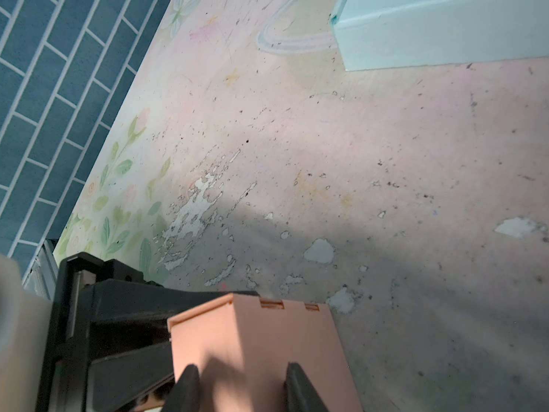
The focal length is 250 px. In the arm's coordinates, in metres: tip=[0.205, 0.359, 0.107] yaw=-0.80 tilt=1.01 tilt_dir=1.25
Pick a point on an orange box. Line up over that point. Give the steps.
Orange box: at (239, 336)
Going straight down, the gripper lands at: (237, 377)
Error right in the image: about 0.007 m
Error up in the image: about 0.013 m
Image right, in the arm's axes = (cos(yaw), sin(yaw)) = (cos(-0.80), sin(-0.80)) = (0.697, -0.717)
Image up, in the arm's axes = (-sin(yaw), cos(yaw)) = (0.717, 0.697)
Move = error right * image right + error up * image up = 0.007 * (0.697, -0.717) + 0.013 * (0.717, 0.697) = (0.014, 0.004) m
New position = tip + move = (0.205, 0.359) + (0.014, 0.004) = (0.219, 0.363) m
Distance to move = sqrt(0.014^2 + 0.004^2) = 0.015 m
Lined up to begin with (within 0.02 m)? 0.015 < 0.02, so yes
